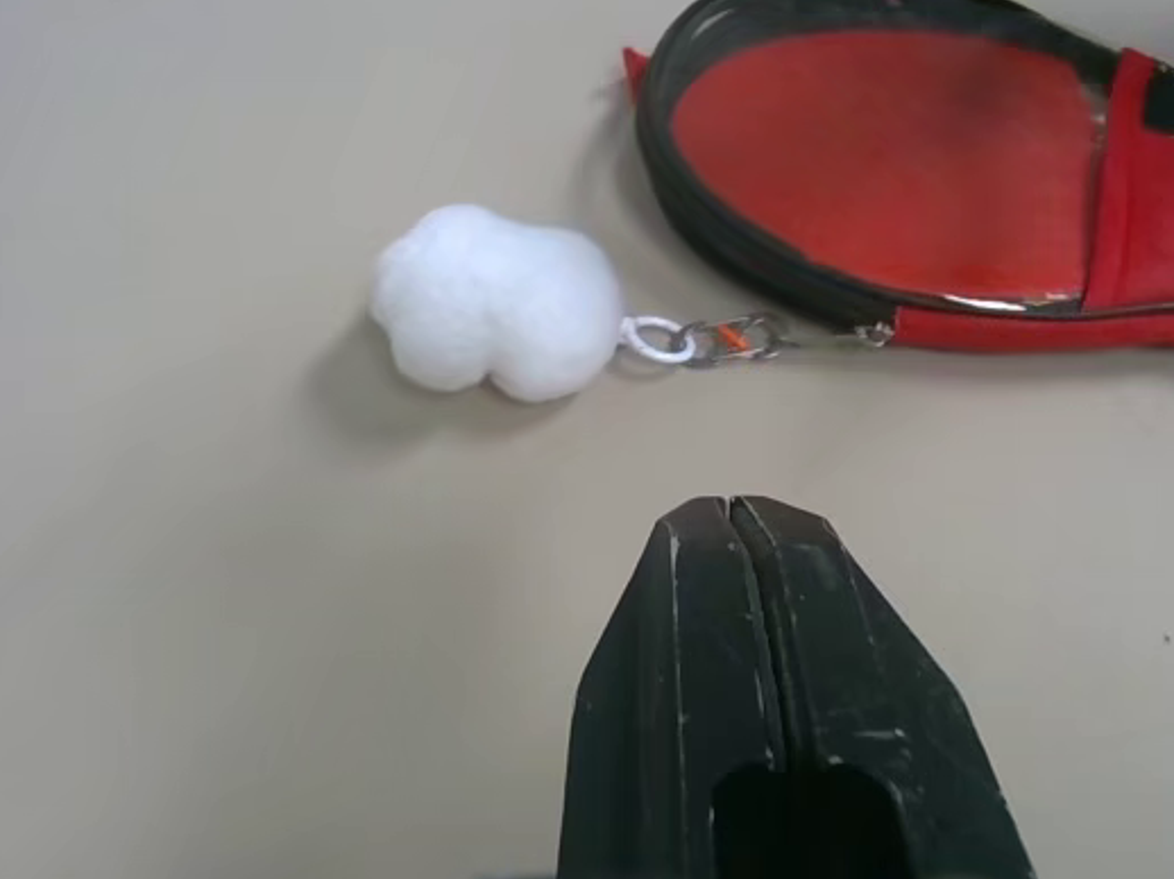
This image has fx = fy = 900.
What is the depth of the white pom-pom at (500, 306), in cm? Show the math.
Physical size ~ 6.1 cm
Opposite edges: (377, 282), (620, 330)
Apparent size = sqrt((620 - 377)**2 + (330 - 282)**2) = 248 px
Depth = focal length * physical size / apparent size = 900 * 6.1 / 248 = 22.1 cm
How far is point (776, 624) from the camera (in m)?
0.07
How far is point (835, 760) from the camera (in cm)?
6.0
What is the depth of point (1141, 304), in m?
0.24
